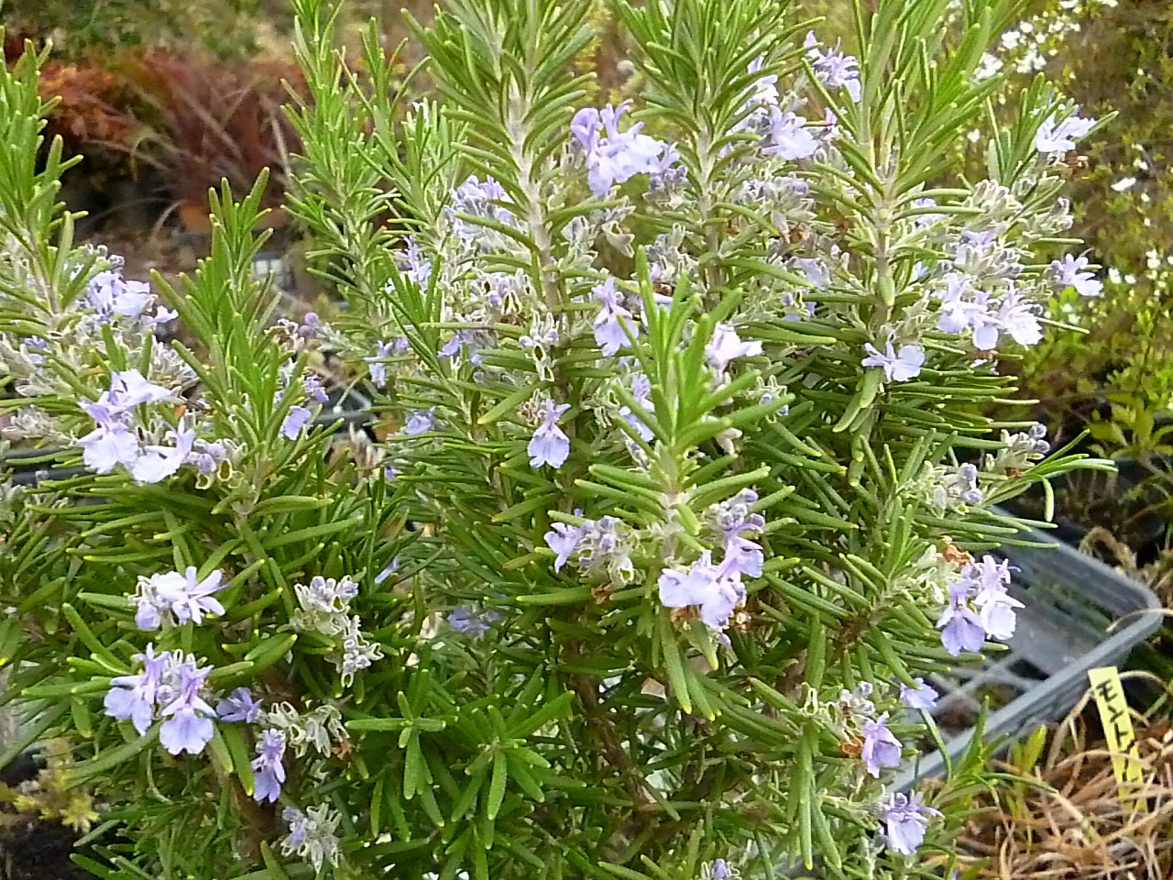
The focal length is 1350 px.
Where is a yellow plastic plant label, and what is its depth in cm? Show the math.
Position in the image: (1118, 732)
Edge pixels: (1101, 666), (1138, 808)
Size in pixels = √((1138 − 1101)² + (808 − 666)²) = 147 px
Actual size ≈ 8.7 cm
Distance = focal length × actual size ÷ size in pixels = 1350 × 8.7 ÷ 147 = 79.9 cm
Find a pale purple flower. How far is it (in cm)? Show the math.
Position in the image: (188, 712)
Edge pixels: (182, 751), (193, 661)
Size in pixels = √((193 − 182)² + (751 − 661)²) = 91 px
Actual size ≈ 2.6 cm
Distance = focal length × actual size ÷ size in pixels = 1350 × 2.6 ÷ 91 = 38.6 cm
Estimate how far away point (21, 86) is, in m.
0.40
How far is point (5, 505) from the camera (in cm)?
44.1
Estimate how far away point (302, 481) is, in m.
0.42
